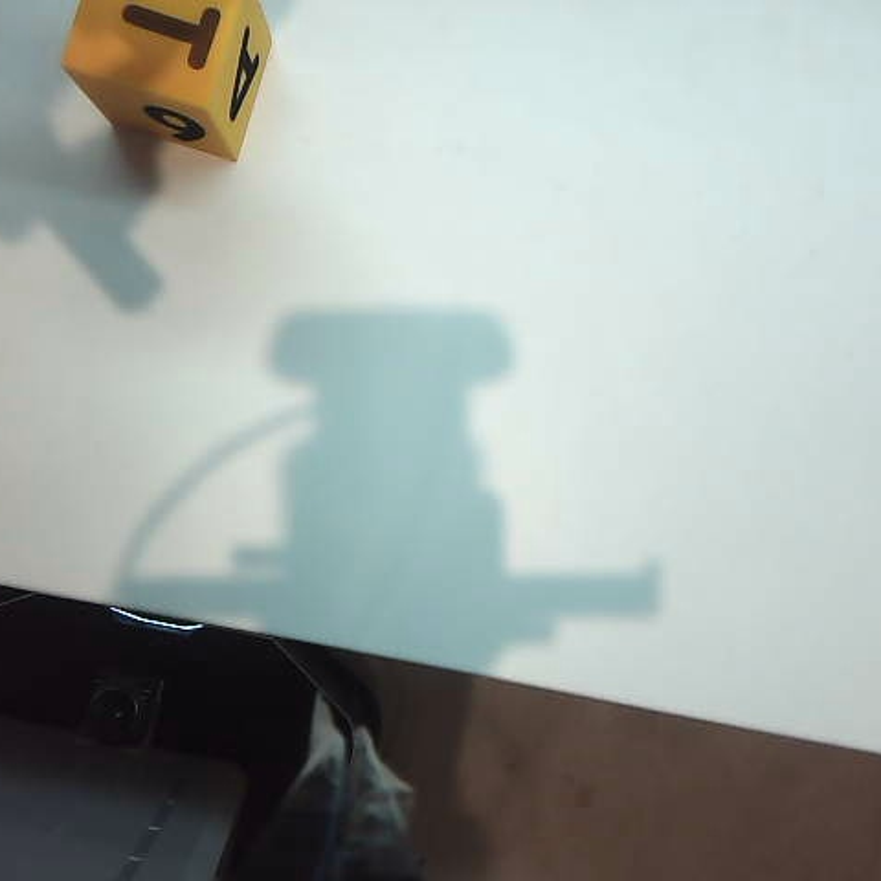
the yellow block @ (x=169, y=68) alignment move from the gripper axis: 8 cm left, 4 cm up
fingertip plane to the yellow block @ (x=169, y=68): 23 cm
